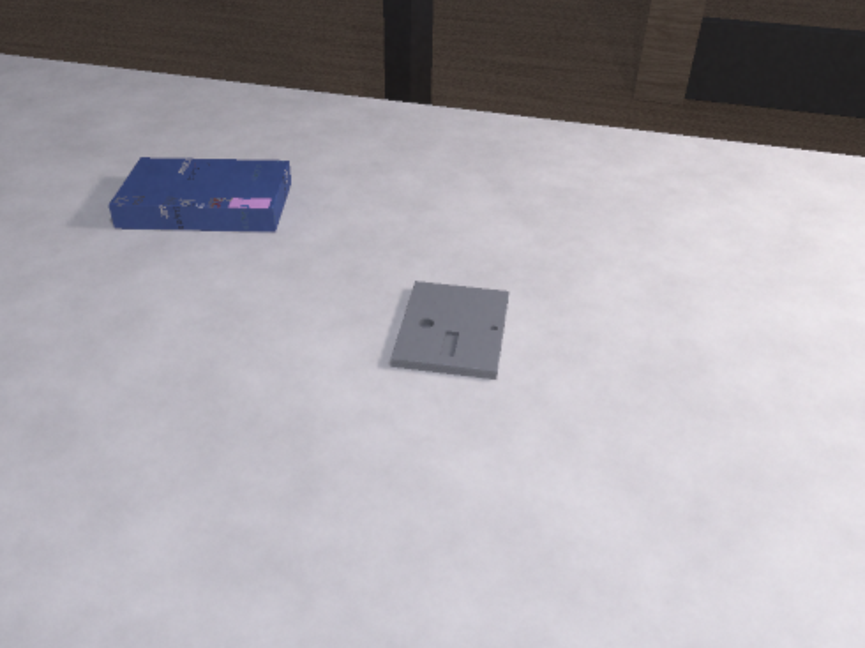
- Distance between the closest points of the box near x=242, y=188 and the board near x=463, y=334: 7 inches
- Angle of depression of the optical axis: 38°
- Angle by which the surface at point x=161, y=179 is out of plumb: 90°
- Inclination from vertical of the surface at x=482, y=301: 90°
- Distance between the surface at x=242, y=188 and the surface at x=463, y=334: 12 inches
